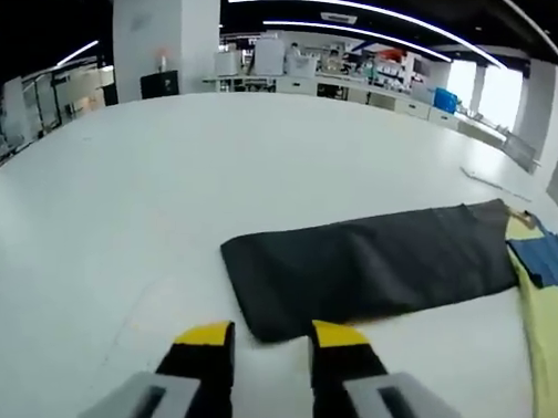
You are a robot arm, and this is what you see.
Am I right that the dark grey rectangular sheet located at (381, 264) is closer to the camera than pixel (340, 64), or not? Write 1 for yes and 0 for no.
1

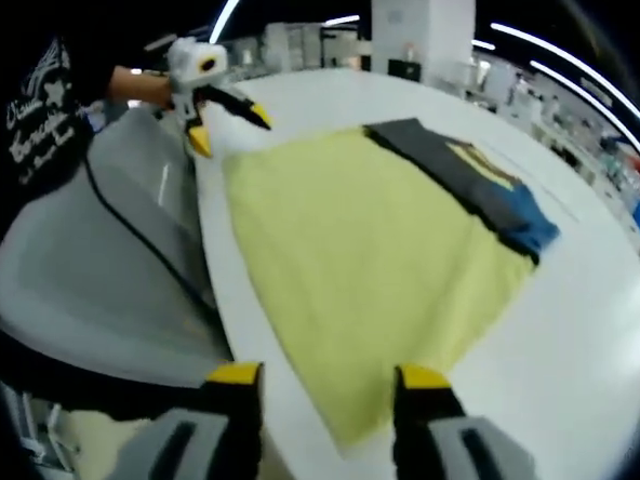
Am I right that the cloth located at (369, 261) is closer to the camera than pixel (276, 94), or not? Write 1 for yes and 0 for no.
1

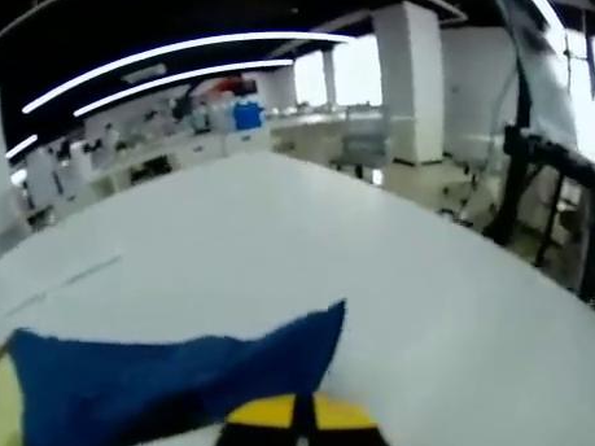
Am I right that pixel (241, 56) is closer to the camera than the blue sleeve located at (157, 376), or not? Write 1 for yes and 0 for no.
0

